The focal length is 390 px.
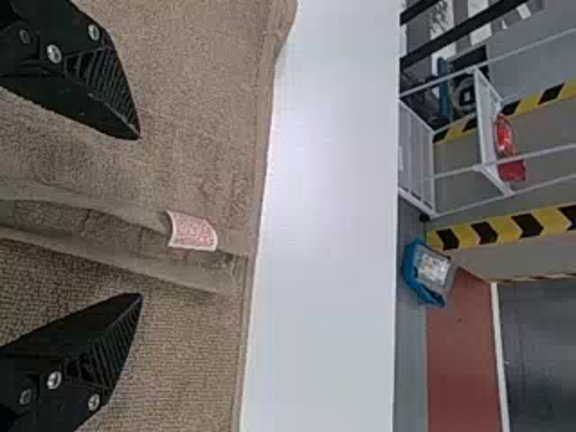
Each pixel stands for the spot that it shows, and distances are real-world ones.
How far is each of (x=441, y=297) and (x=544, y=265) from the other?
694mm

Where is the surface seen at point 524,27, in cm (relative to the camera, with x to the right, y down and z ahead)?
(124.3, -99.0, 203.6)

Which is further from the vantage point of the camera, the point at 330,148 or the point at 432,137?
the point at 432,137

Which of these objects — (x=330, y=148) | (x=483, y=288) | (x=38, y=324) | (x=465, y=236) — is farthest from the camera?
(x=483, y=288)

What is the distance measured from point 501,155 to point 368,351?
1667 millimetres

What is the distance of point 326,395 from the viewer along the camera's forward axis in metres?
0.287

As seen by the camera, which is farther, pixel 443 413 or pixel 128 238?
pixel 443 413

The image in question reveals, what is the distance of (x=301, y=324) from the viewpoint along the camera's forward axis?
285 millimetres

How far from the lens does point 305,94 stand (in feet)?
1.136

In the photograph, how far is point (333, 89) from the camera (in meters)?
0.379

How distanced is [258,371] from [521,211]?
1866 mm

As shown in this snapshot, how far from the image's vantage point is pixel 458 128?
7.120ft

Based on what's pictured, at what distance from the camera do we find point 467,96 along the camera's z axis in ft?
7.397

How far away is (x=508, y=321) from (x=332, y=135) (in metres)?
2.824

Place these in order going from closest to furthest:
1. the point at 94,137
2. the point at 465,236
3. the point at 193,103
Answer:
the point at 94,137 → the point at 193,103 → the point at 465,236

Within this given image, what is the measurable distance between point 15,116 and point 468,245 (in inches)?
81.49

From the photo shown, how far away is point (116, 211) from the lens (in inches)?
7.44

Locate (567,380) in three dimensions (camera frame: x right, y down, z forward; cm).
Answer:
(232.8, 137.2, 324.0)

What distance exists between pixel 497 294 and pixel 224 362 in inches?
110.65

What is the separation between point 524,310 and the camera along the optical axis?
290.8cm

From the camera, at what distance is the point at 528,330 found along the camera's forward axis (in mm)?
2871

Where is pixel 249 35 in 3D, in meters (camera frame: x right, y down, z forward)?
(-0.029, -0.135, 0.289)

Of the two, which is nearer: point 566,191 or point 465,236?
point 566,191
